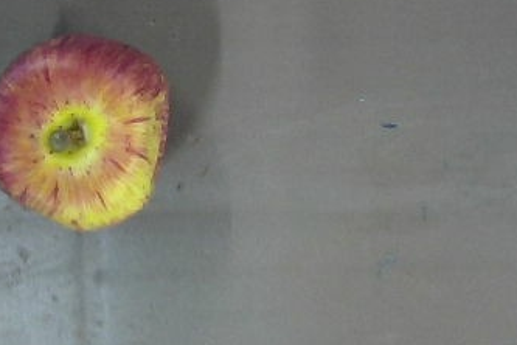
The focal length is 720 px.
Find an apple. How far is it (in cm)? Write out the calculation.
Position in the image: (78, 109)
Edges: (49, 218), (101, 38)
Apparent size = √((101 − 49)² + (218 − 38)²) = 187 px
True size ≈ 6.4 cm
Depth = focal length × true size ÷ apparent size = 720 × 6.4 ÷ 187 = 24.6 cm
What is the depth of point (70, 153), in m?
0.245
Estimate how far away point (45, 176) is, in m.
0.242
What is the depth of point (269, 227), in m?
0.312
